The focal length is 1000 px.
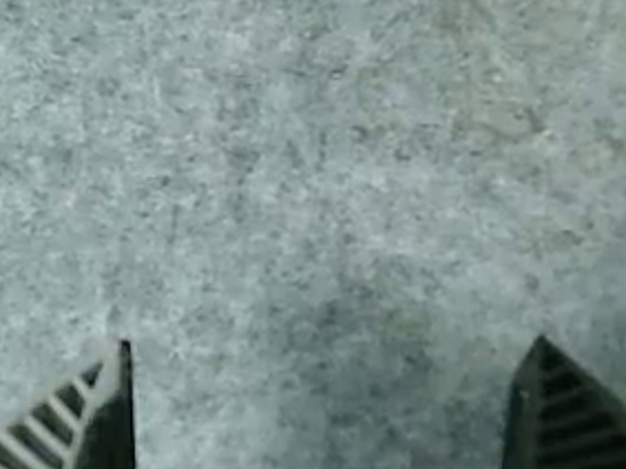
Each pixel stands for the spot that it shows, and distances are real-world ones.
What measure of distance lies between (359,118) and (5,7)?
2.73 inches

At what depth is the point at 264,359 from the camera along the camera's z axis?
0.154 meters

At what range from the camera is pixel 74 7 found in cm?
17.5

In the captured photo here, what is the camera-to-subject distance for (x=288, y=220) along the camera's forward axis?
0.159m

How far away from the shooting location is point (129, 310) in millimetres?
159

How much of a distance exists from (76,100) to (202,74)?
0.075 ft

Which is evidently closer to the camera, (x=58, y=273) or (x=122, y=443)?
(x=122, y=443)

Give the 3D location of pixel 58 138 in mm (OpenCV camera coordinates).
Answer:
(-44, -16, 169)

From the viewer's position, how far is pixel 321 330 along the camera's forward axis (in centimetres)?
15.4

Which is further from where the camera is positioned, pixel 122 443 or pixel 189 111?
pixel 189 111

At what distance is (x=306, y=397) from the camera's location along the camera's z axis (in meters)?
0.152

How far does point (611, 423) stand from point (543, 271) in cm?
4.4

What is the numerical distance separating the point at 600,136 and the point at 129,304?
77 mm

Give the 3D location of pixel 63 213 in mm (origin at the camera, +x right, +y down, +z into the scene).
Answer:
(-42, -3, 165)

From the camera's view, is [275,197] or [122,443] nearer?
[122,443]

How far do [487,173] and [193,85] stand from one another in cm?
5.0

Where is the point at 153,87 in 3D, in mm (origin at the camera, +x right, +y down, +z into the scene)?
(-27, -25, 169)

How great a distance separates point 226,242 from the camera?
160 millimetres

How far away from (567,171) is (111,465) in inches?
3.24

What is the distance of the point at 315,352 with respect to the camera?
0.153 m

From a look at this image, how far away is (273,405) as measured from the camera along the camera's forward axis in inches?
6.00
